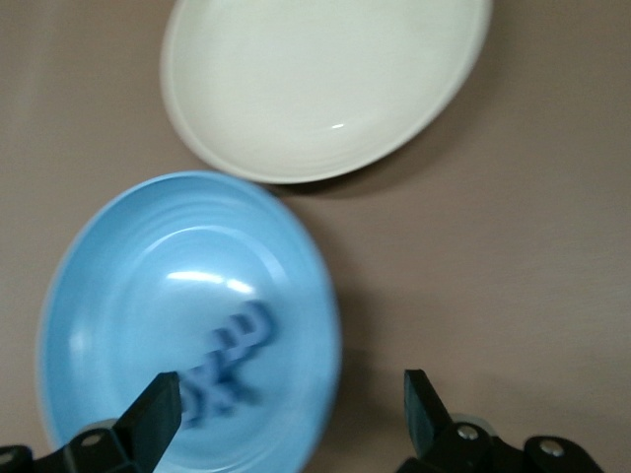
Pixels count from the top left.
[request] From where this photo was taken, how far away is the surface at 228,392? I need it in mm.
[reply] From the viewpoint of this photo, the surface at 228,392 is 220 millimeters away.
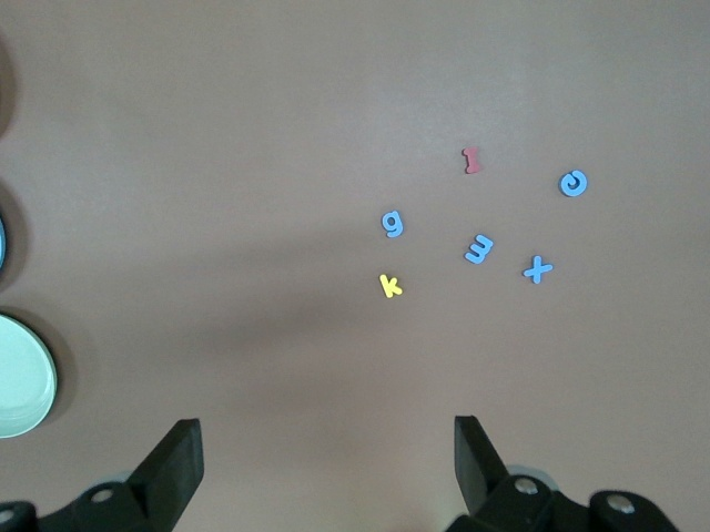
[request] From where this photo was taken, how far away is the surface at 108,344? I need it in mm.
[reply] From the viewpoint of this photo, the surface at 108,344 is 622 millimeters away.
